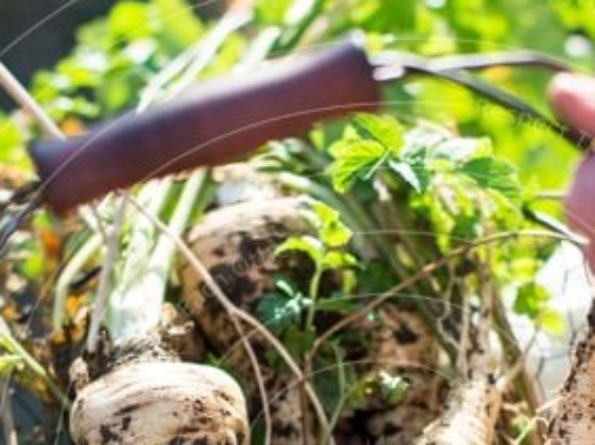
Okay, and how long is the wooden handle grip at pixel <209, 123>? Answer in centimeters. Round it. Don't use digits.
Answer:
Ten centimetres
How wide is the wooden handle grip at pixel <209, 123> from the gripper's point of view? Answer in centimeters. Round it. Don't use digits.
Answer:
Two centimetres
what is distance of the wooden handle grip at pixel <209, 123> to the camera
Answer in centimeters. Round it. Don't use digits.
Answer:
Seventy-four centimetres
